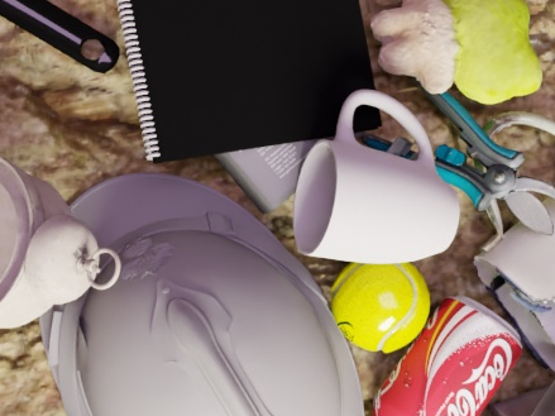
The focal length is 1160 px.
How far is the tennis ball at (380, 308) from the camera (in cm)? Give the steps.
Edges: (329, 303), (430, 303)
Physical size ≈ 6.7 cm
Size in pixels = 430 − 329 = 101 px
Distance = focal length × physical size ÷ size in pixels = 1160 × 6.7 ÷ 101 = 77.0 cm
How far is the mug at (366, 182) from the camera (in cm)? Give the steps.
Edges: (378, 91), (379, 265)
Physical size ≈ 10.8 cm
Size in pixels = √((379 − 378)² + (265 − 91)²) = 174 px
Distance = focal length × physical size ÷ size in pixels = 1160 × 10.8 ÷ 174 = 72.0 cm
